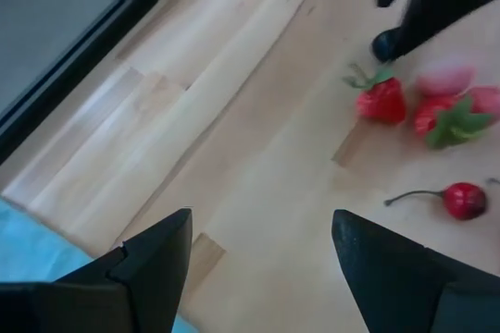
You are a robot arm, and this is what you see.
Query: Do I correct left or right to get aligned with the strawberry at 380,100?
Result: right
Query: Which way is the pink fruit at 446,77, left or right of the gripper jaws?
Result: right
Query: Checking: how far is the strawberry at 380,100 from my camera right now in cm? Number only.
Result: 20.1
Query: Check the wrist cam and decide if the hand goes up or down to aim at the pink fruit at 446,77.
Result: up
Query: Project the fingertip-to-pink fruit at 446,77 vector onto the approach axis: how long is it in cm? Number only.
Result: 11.1
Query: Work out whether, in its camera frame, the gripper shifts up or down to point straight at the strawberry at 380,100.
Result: up
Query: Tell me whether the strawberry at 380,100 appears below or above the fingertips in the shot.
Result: above
